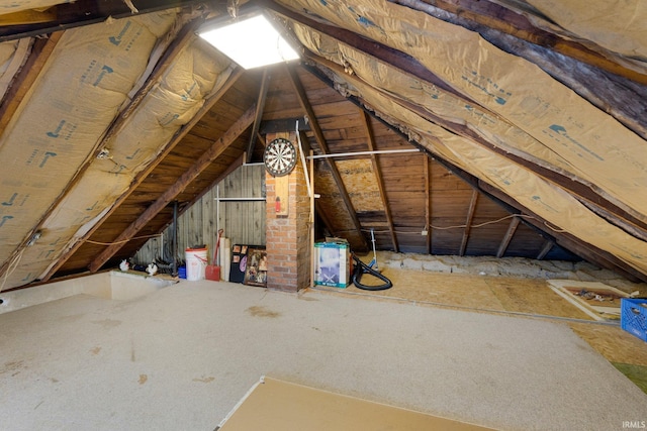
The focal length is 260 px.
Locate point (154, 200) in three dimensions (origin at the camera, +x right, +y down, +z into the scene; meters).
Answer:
(-2.49, -0.22, 3.75)

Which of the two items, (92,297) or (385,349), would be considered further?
(92,297)

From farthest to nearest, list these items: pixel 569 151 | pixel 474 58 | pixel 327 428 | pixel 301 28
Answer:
pixel 301 28, pixel 327 428, pixel 569 151, pixel 474 58

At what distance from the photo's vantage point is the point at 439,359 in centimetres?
197

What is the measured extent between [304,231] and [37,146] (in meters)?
2.60

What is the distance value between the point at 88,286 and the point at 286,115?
13.2 feet

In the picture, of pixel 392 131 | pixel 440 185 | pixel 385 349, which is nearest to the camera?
pixel 385 349

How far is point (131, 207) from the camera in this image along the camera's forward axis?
11.6ft

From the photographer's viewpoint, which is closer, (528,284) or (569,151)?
(569,151)

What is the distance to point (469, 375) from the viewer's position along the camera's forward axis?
1.78m

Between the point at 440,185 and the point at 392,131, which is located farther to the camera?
the point at 440,185

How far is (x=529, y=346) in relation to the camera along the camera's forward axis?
84.1 inches

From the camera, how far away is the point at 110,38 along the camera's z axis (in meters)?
1.66

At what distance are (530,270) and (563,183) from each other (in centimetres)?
349

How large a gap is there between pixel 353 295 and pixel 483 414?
1.97m

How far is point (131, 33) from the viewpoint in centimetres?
172

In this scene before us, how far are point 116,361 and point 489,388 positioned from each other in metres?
2.65

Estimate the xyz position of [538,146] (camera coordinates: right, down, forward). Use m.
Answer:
(1.05, -0.34, 1.25)

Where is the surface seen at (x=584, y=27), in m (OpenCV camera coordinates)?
(0.61, -0.44, 0.59)

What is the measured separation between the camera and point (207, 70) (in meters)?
2.25

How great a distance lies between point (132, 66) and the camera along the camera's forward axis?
6.22ft

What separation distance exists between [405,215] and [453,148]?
2.24 m

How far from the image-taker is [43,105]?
1757mm
